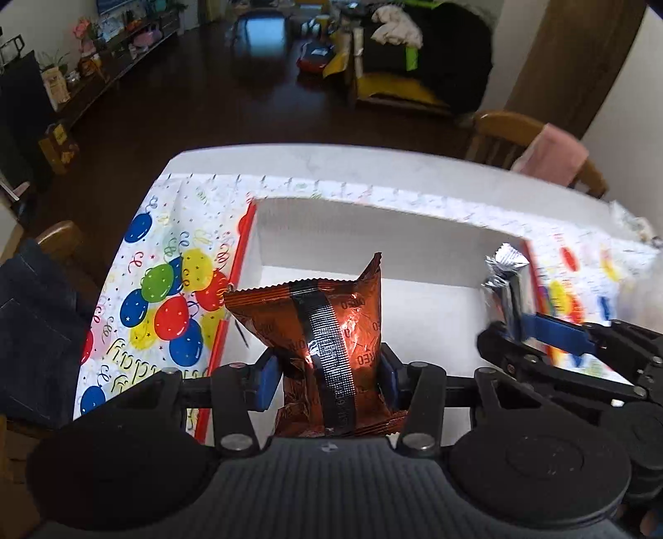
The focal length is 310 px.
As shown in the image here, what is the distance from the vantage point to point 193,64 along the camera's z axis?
7.168ft

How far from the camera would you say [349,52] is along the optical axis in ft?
4.858

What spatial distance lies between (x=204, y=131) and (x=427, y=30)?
4.699 feet

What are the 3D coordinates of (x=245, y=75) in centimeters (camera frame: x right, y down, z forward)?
(-66.4, -160.8, 204.5)

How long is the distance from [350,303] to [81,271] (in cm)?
53.7

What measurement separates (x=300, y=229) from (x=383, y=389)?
0.210 m

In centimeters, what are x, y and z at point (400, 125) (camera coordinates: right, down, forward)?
(45.6, -95.3, 175.7)

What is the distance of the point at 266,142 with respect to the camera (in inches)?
62.36

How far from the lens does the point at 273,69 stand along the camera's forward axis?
2115 mm

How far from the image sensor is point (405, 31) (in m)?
1.249

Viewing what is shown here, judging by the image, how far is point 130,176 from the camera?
1406mm

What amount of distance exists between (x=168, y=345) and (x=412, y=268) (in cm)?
28.1

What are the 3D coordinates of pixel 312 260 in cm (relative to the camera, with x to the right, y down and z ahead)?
(-1.7, -1.7, 34.1)

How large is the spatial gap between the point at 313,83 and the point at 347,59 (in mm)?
534

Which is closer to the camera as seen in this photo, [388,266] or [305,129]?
[388,266]

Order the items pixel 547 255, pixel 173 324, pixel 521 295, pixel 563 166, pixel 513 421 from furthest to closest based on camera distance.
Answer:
pixel 563 166
pixel 547 255
pixel 173 324
pixel 521 295
pixel 513 421

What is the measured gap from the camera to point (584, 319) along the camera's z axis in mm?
352

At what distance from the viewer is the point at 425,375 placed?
0.317 ft

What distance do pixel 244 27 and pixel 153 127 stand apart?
90.84 inches

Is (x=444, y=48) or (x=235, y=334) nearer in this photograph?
(x=235, y=334)

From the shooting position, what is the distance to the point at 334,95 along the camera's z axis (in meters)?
1.908

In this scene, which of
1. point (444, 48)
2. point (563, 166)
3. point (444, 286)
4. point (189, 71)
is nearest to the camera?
point (444, 286)

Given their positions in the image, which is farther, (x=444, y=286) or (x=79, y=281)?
(x=79, y=281)
